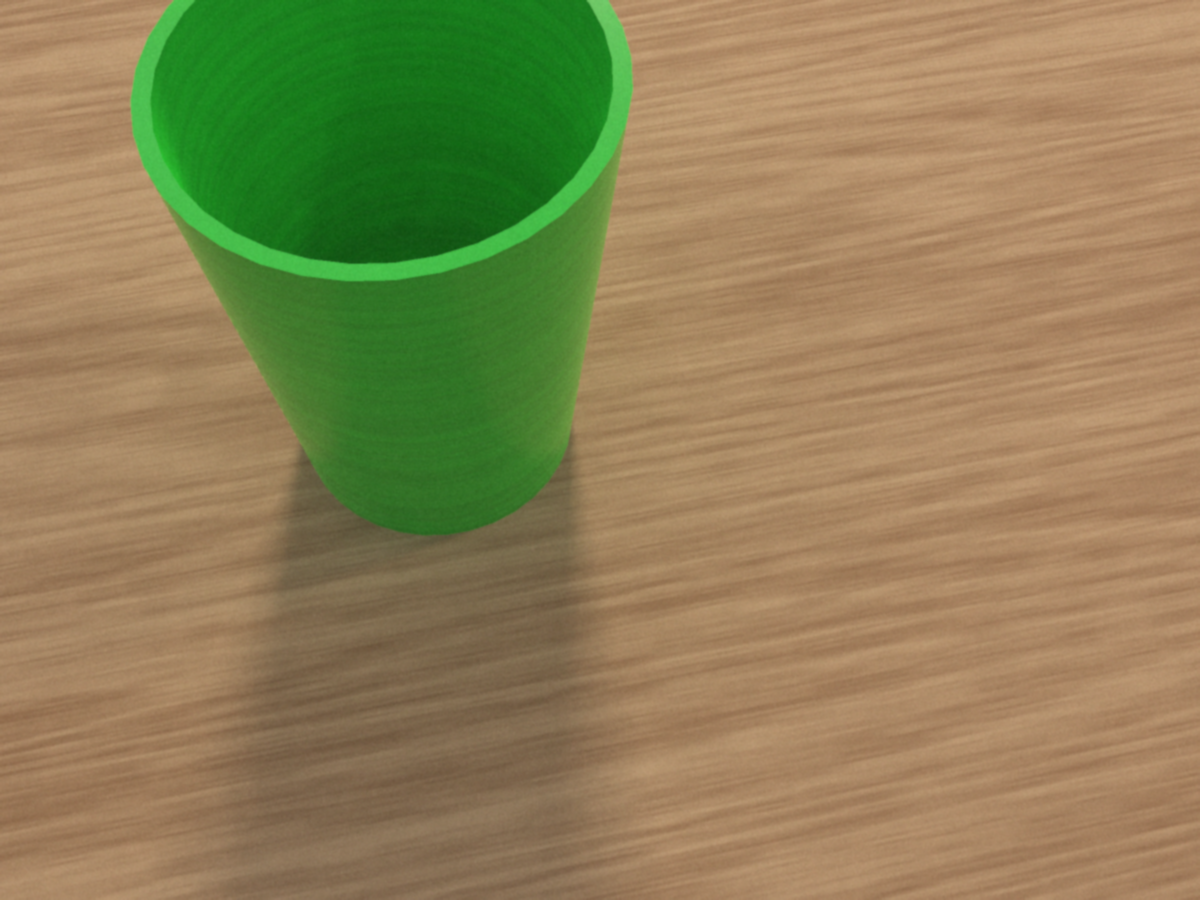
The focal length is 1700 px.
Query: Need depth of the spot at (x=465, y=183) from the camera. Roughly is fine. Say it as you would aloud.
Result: thirty-two centimetres
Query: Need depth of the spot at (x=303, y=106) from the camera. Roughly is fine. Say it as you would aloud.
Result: thirty centimetres
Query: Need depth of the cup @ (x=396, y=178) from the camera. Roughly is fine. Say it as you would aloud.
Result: thirty-two centimetres
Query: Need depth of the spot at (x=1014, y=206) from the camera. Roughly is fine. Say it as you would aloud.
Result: thirty-seven centimetres
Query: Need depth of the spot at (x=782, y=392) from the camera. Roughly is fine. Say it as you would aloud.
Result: thirty-five centimetres
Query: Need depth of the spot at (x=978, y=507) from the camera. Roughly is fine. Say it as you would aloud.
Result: thirty-three centimetres
